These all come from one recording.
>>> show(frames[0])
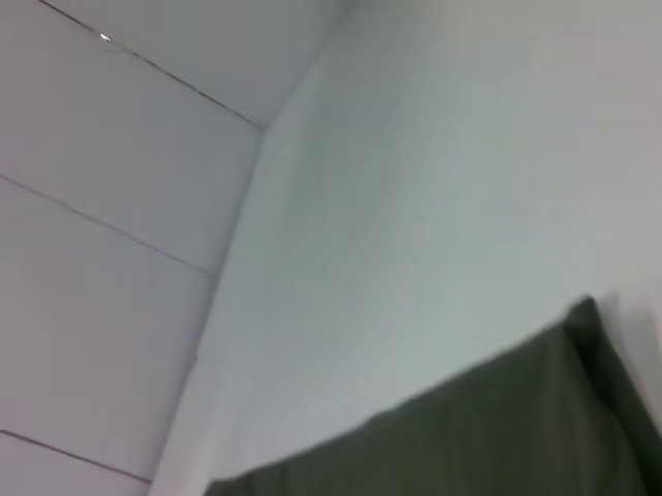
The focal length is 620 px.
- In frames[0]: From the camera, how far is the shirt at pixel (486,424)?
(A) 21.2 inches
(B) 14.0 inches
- (B) 14.0 inches
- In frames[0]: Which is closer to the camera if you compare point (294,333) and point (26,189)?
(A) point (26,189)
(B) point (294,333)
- (B) point (294,333)
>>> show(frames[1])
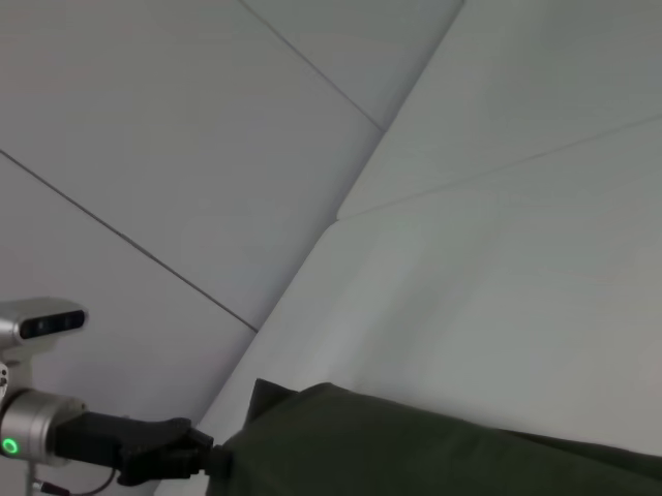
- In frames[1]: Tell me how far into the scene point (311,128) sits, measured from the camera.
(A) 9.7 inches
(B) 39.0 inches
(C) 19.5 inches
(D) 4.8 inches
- (B) 39.0 inches
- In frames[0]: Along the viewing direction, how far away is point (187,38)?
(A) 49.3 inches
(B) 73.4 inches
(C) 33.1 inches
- (A) 49.3 inches
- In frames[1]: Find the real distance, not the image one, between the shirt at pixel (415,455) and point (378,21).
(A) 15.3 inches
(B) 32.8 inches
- (B) 32.8 inches
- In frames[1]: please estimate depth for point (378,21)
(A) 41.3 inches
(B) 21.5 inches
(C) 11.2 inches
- (A) 41.3 inches
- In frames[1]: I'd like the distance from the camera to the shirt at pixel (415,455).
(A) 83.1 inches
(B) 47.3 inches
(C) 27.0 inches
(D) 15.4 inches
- (D) 15.4 inches
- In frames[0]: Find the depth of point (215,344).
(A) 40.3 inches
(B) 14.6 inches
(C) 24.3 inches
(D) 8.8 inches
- (A) 40.3 inches
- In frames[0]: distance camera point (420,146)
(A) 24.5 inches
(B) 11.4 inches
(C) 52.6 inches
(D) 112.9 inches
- (A) 24.5 inches
